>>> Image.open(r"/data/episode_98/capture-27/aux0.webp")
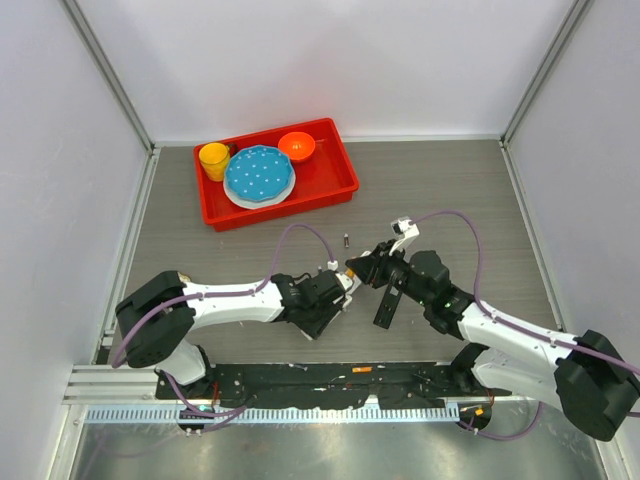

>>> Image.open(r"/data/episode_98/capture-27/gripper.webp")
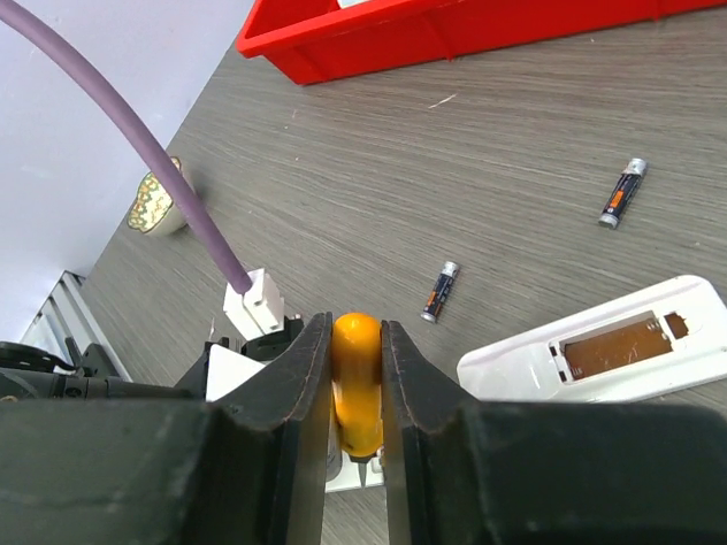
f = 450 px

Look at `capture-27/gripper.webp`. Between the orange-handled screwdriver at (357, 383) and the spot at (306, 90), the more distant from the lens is the spot at (306, 90).
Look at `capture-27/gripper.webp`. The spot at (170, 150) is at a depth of 24.7 inches.
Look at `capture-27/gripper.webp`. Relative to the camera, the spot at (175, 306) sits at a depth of 18.8 inches.
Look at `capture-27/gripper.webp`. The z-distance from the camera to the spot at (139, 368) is 18.6 inches.
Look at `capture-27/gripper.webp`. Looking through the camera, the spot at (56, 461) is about 1.2 inches away.
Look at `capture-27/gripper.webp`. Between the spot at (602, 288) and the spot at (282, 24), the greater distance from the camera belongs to the spot at (282, 24).
